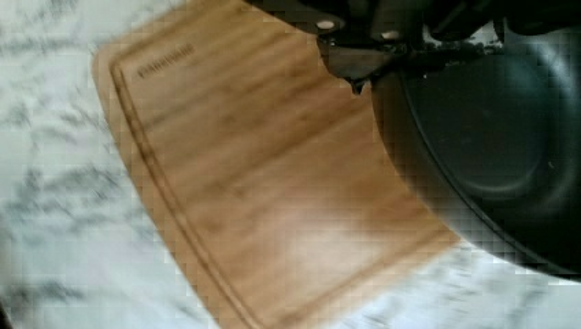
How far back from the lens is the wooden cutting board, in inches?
13.3 inches
